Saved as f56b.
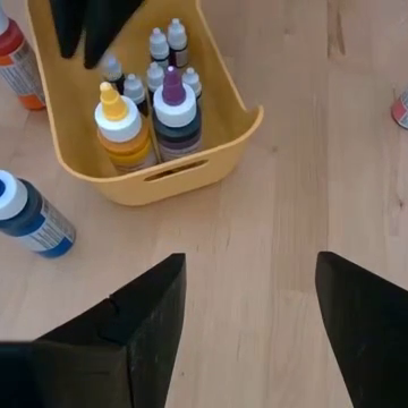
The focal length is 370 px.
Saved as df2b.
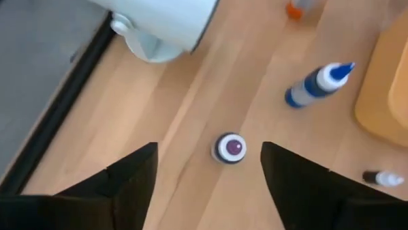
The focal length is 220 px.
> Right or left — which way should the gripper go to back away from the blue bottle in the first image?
right
